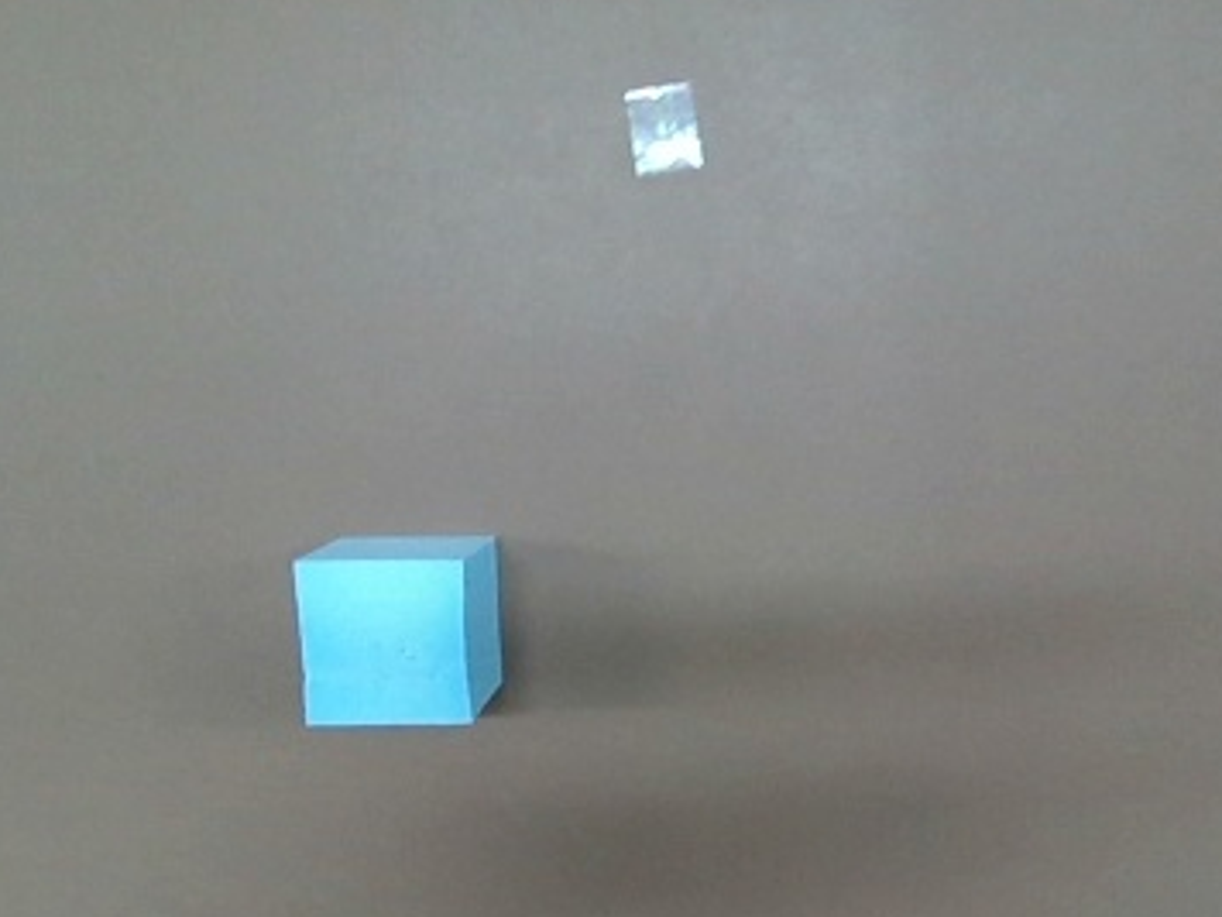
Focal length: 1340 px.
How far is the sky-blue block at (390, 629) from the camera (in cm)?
49.8
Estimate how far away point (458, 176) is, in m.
0.490
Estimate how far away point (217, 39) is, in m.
0.480
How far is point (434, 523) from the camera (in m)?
0.522
